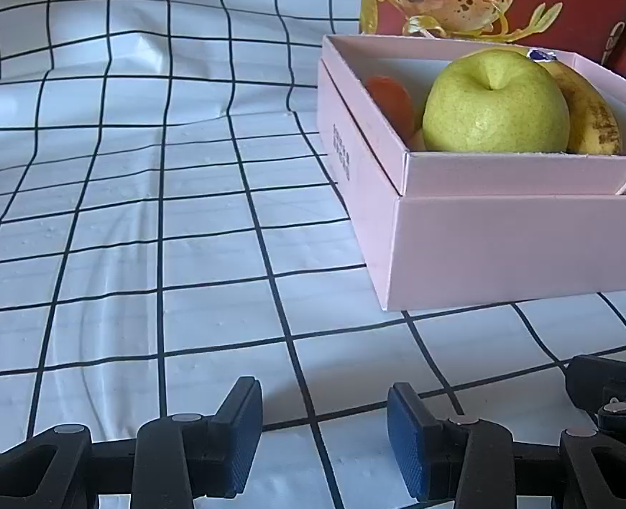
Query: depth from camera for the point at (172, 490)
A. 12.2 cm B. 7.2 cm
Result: B
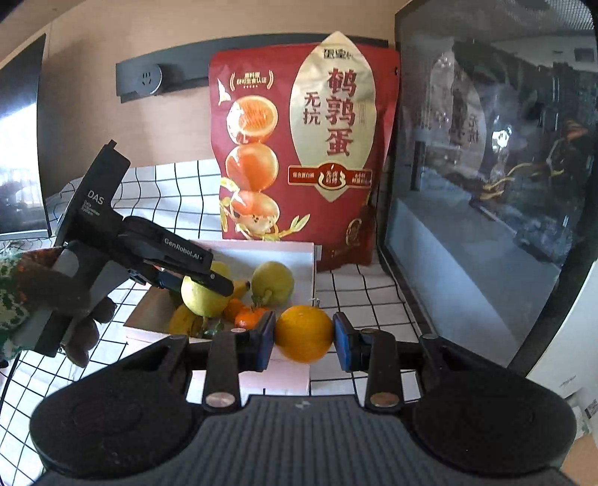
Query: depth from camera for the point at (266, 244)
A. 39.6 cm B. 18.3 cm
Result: A
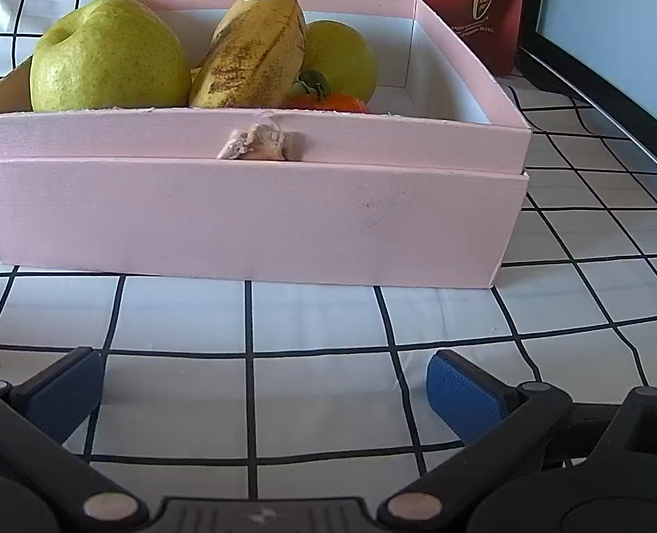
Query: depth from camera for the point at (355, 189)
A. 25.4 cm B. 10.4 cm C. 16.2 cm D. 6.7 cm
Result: C
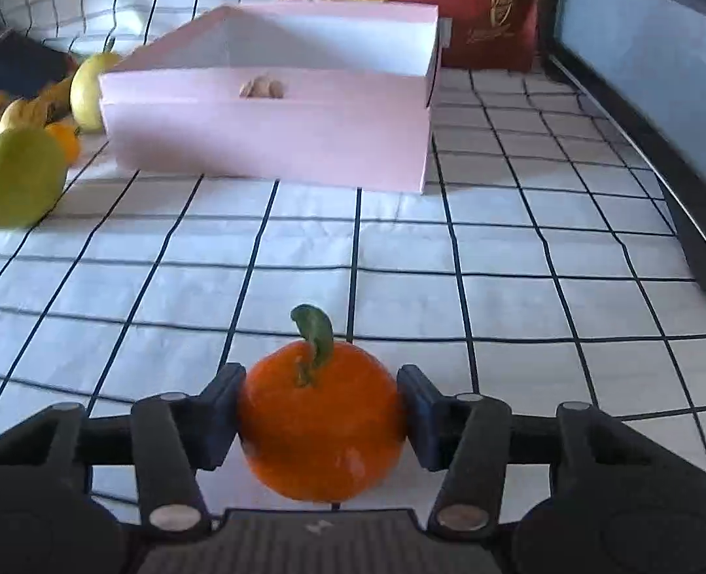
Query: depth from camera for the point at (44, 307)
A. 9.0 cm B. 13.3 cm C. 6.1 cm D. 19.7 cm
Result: D
